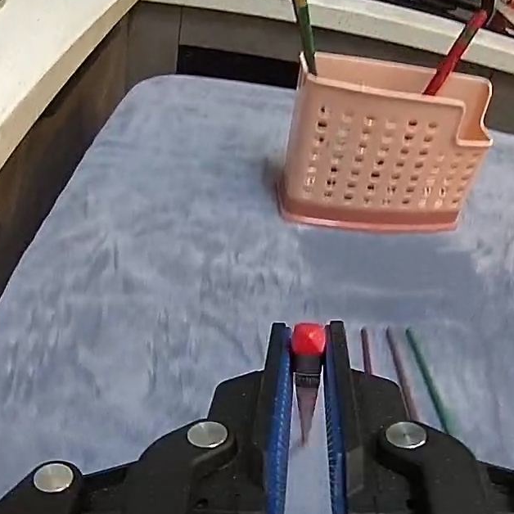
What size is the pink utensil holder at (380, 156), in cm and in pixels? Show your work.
True size ≈ 16.1 cm
Edges: (375, 230), (400, 64)
Size in pixels = sqrt((400 - 375)^2 + (230 - 64)^2) = 168 px
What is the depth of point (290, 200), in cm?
46.6
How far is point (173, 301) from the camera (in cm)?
37.4
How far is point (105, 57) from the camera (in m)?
0.706
